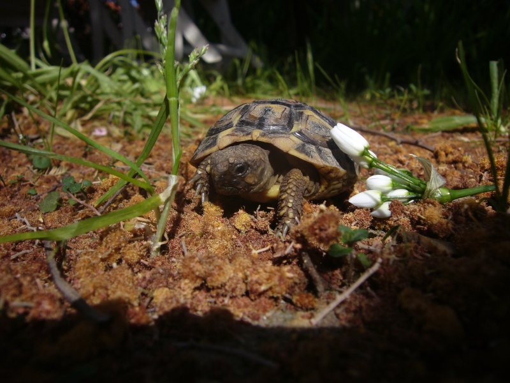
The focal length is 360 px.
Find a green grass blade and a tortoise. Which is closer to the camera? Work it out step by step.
Green grass blade: pixel (143, 152), depth ≈ 10.1 cm
Tortoise: pixel (273, 157), depth ≈ 13.4 cm
Depths: 10.1 < 13.4
Closer: green grass blade
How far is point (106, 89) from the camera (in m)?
0.195
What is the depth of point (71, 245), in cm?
10.3
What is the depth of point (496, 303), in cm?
7.2
